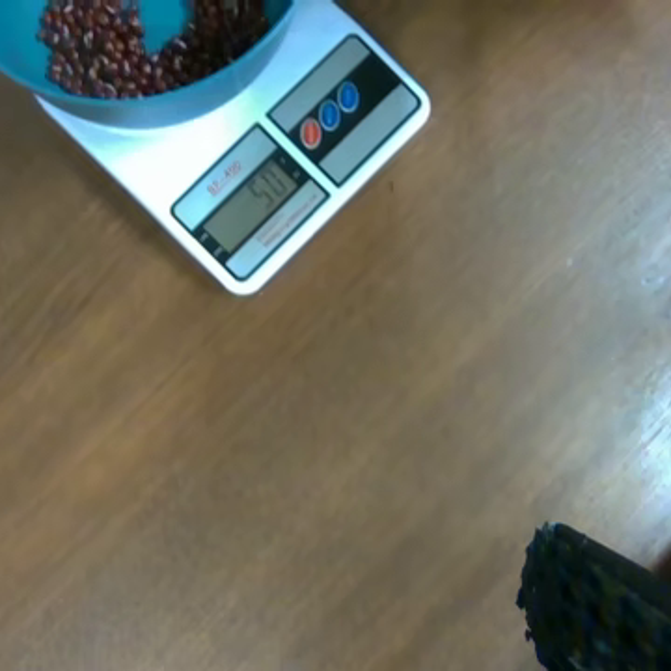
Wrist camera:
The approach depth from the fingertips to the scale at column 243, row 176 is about 0.26 m.
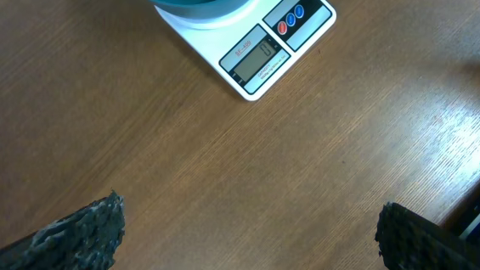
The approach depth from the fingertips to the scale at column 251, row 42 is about 0.26 m.
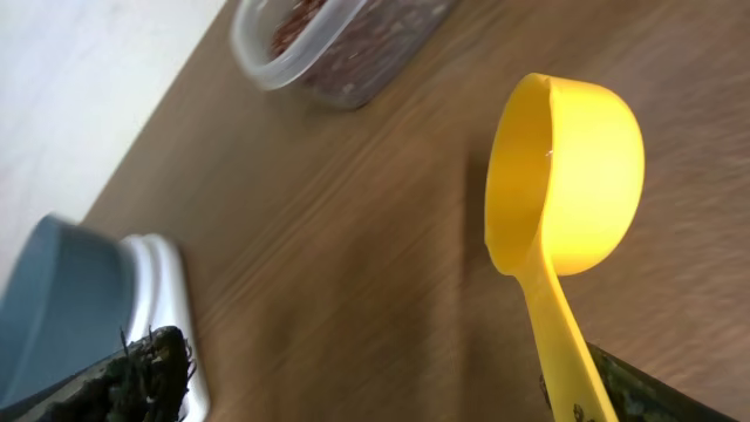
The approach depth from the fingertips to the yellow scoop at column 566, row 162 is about 0.04 m.
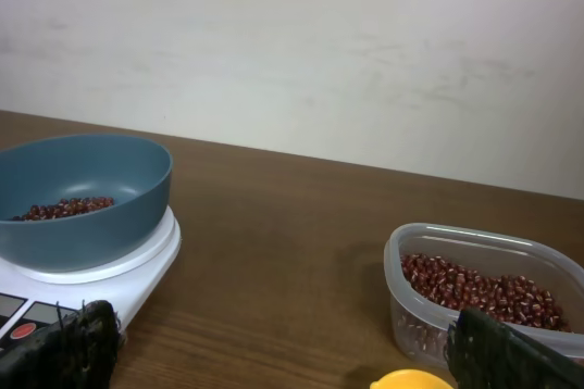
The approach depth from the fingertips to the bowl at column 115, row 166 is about 0.29 m.
